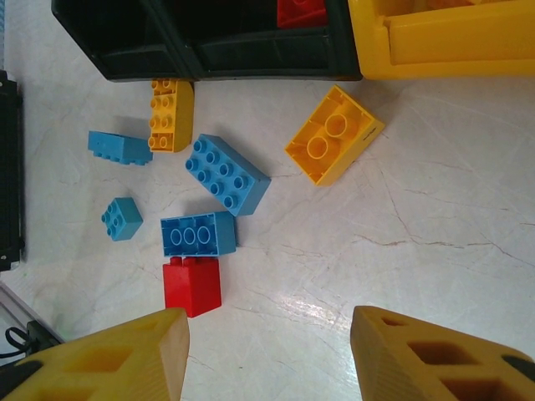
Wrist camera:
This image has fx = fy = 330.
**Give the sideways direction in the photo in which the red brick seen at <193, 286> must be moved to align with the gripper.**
right

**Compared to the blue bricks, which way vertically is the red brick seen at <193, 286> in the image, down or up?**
down

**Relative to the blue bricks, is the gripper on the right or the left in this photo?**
right

